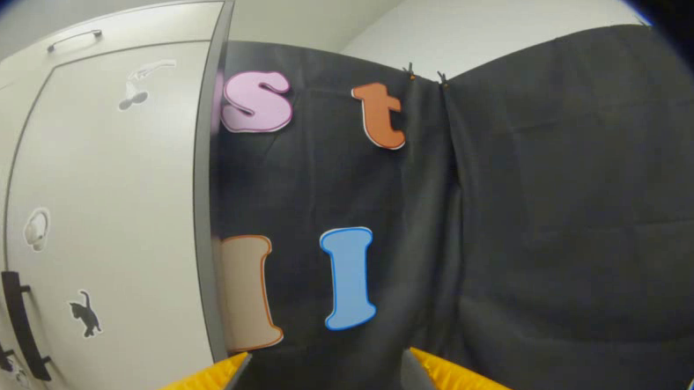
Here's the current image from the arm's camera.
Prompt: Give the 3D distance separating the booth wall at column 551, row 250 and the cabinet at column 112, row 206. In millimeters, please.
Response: Roughly 928 mm.

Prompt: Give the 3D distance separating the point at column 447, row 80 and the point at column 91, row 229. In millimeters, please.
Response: Roughly 1220 mm.

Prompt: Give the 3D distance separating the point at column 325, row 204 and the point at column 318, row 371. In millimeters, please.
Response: Roughly 535 mm.

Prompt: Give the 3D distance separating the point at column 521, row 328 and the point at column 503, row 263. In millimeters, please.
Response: Roughly 238 mm.

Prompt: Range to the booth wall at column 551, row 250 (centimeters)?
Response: Roughly 63.2 cm.

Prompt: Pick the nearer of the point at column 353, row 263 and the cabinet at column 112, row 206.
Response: Looks like the cabinet at column 112, row 206.

